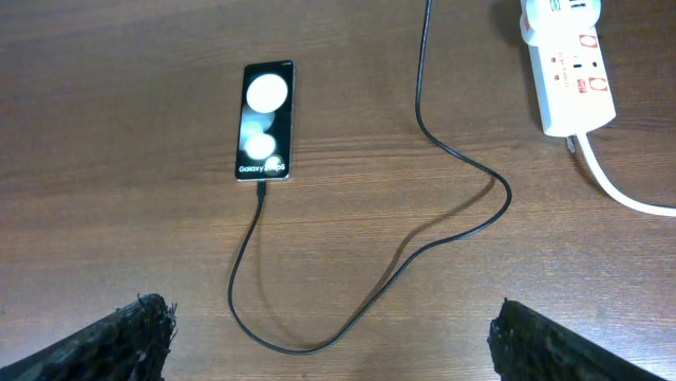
Pixel column 607, row 193 closer than 66 cm to the lens?
Yes.
Which has the larger depth value, pixel column 131, row 165 or pixel column 574, row 60?
Pixel column 131, row 165.
Which of pixel column 216, row 292 or pixel column 260, row 49 is the shorter distance from the camera?
Pixel column 216, row 292.
Please estimate how far pixel column 260, row 49 lies from pixel column 574, row 60. [centimeters]
39.2 cm.
